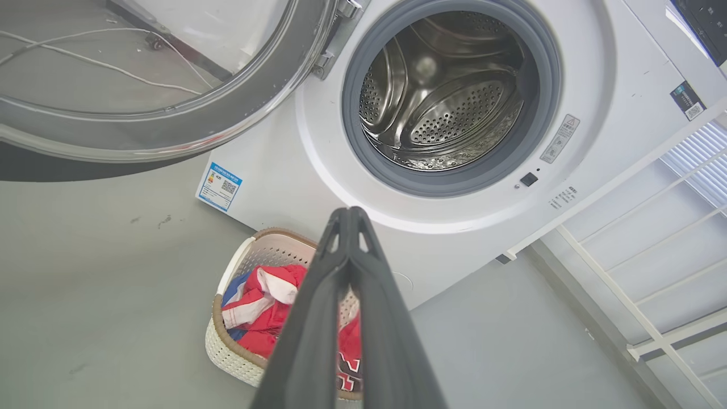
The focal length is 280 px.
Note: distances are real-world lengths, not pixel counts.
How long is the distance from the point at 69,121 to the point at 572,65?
59.1cm

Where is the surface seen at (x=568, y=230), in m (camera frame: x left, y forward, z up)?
(-1.318, 1.735, -0.216)

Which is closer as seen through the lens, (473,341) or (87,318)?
(87,318)

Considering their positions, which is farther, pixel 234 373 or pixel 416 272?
pixel 416 272

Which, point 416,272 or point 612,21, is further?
point 416,272

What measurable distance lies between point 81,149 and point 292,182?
0.36 meters

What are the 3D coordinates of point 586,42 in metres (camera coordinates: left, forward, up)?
(-0.316, 0.372, 0.216)

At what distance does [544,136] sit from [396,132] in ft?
1.56

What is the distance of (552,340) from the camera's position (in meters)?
1.18

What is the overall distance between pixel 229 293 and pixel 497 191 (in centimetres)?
51.6

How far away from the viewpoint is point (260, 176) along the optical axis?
556 mm

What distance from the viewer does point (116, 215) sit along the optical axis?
0.53m

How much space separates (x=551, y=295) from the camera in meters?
1.49

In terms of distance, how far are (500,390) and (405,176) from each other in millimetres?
741

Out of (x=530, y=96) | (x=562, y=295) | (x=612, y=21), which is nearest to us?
(x=612, y=21)

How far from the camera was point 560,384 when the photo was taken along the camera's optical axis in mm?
991

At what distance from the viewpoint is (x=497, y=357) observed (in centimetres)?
89.4

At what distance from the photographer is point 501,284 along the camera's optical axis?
49.24 inches

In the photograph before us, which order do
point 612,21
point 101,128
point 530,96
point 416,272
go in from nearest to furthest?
point 101,128 < point 612,21 < point 530,96 < point 416,272

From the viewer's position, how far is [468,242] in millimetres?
582

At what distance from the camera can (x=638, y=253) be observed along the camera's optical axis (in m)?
1.51

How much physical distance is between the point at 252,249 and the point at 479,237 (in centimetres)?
44.6

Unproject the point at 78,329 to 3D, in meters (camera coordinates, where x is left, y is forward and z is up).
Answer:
(0.416, 0.387, -0.195)
